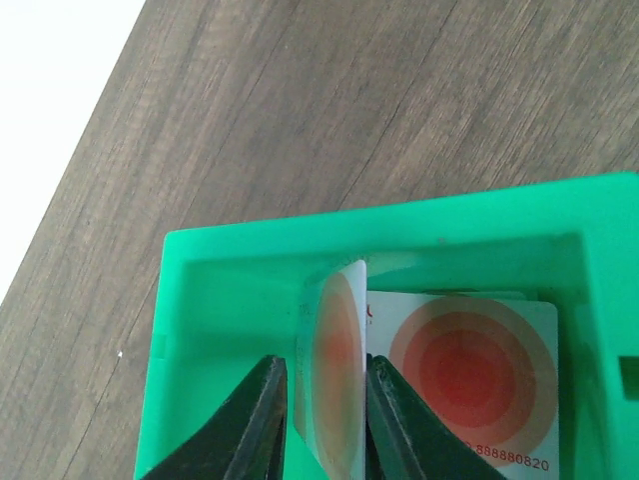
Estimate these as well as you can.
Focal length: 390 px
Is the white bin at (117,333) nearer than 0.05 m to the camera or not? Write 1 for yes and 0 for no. I don't see a white bin.
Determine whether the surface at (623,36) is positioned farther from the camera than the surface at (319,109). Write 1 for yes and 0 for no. 0
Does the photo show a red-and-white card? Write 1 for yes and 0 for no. 1
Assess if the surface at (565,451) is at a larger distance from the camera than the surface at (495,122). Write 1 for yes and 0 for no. 0
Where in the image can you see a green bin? (300,235)
